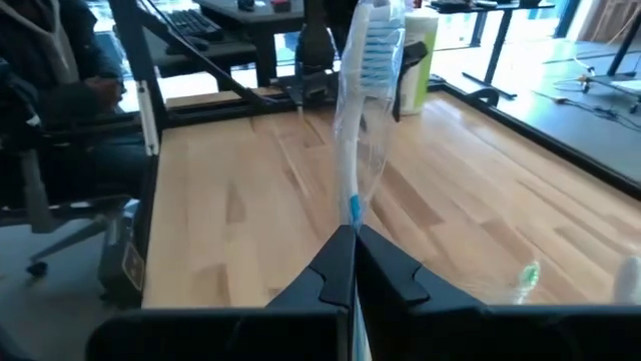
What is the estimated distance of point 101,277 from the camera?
1.077 ft

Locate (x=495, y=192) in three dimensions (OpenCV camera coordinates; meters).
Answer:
(0.277, 0.020, 0.530)

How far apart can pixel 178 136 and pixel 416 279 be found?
702 mm

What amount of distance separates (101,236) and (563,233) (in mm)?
1815

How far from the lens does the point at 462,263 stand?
0.409m

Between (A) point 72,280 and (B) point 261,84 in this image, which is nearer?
(B) point 261,84

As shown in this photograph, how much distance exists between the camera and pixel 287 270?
39.9 centimetres

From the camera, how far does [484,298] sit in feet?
1.204

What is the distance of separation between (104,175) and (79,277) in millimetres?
600

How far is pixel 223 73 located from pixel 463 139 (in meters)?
0.524

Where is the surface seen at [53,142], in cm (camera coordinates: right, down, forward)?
(-56.5, -7.6, 65.9)

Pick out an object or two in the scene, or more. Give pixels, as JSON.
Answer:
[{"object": "wrapped toothbrush", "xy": [363, 110]}]

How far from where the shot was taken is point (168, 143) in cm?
65.3

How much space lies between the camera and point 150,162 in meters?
0.592

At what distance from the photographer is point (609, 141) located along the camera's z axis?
2392mm

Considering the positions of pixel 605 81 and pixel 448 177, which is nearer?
pixel 448 177

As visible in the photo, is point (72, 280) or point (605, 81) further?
point (605, 81)

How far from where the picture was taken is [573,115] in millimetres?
2737
